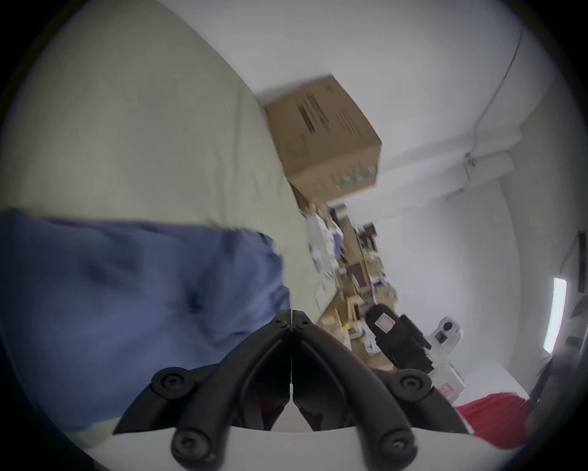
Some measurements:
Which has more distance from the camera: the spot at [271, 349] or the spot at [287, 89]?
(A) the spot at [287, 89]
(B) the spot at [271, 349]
(A)
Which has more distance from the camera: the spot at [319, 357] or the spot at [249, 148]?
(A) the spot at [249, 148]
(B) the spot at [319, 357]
(A)
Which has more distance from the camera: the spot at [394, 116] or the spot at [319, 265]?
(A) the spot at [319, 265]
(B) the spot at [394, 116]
(B)
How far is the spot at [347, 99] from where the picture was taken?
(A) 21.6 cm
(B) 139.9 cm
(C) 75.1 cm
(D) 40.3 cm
(C)
